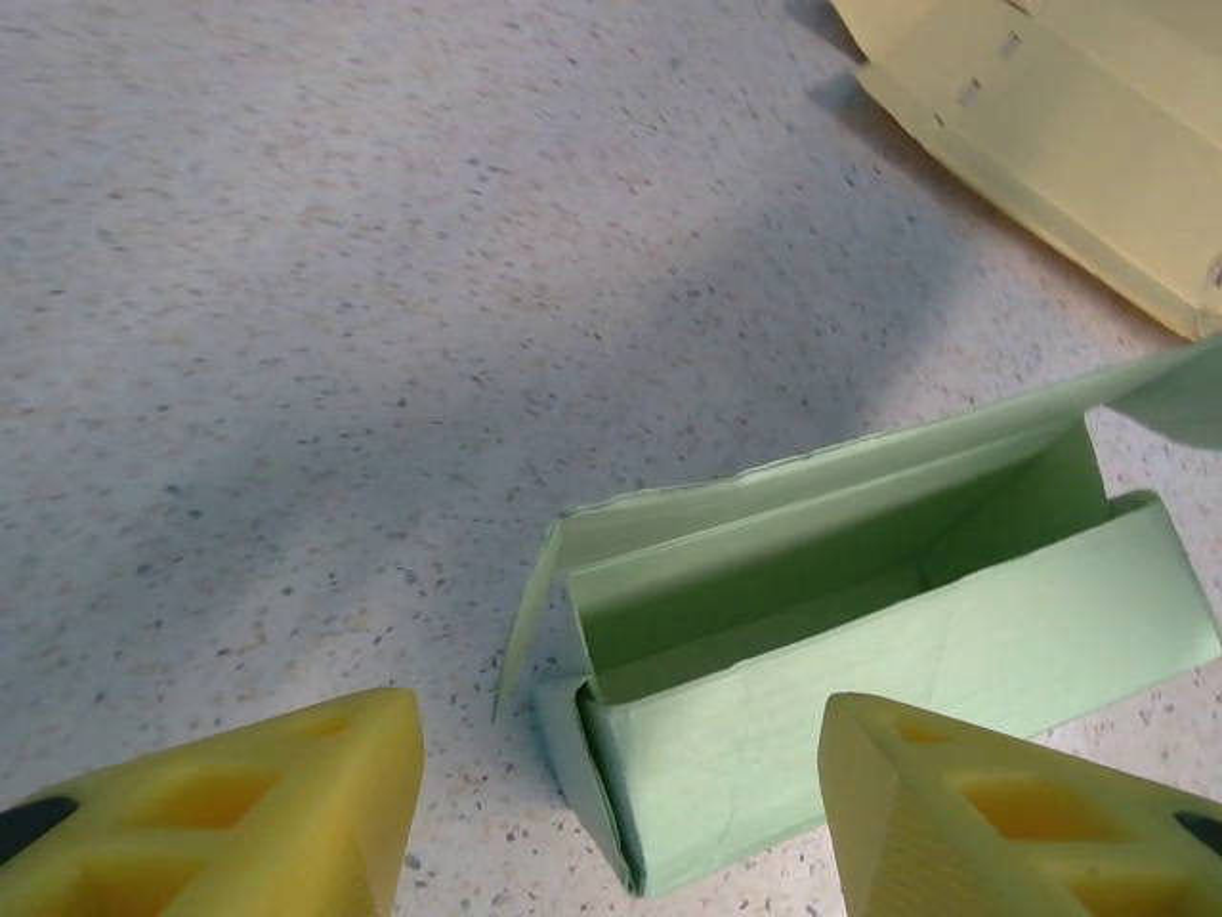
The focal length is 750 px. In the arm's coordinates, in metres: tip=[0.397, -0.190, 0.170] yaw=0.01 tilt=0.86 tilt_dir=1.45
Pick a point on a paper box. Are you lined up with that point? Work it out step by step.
Paper box: pixel (684, 740)
Where the gripper would land if lowered straight down: (581, 736)
Offset right in the picture ≈ 0.019 m
Offset up in the picture ≈ 0.000 m
Picture right, in the arm's axes = (cos(yaw), sin(yaw)) = (cos(0.01), sin(0.01)) = (1.000, 0.010)
Picture up, in the arm's axes = (-sin(yaw), cos(yaw)) = (-0.010, 1.000)
Move = offset right × picture right + offset up × picture up = 0.019 × (1.000, 0.010) + 0.000 × (-0.010, 1.000) = (0.019, 0.000) m
Goal = tip + move = (0.397, -0.190) + (0.019, 0.000) = (0.416, -0.190) m
Length of the move = √(0.019² + 0.000²) = 0.019 m
Lined up (within 0.02 m)? 0.019 < 0.02, so yes
